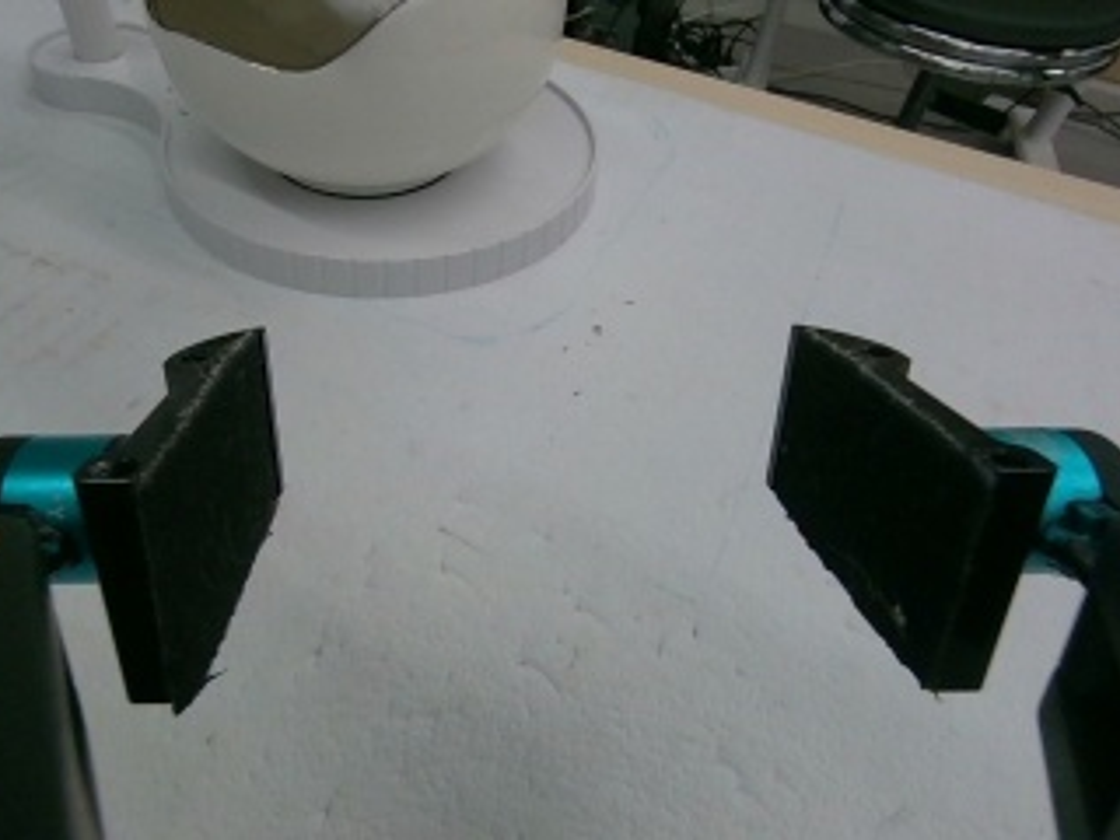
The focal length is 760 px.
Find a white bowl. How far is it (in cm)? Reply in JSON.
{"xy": [369, 124], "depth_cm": 22.1}
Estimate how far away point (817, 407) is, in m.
0.099
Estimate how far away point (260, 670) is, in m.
0.167
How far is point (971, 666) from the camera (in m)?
0.079
